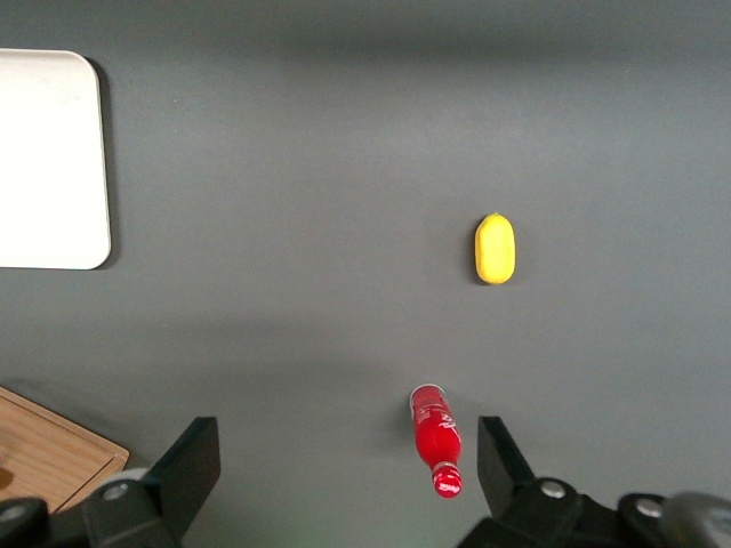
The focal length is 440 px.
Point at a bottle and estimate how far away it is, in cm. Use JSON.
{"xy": [438, 440], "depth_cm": 47.8}
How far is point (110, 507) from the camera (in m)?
0.091
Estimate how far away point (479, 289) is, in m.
0.586
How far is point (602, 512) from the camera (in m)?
0.096
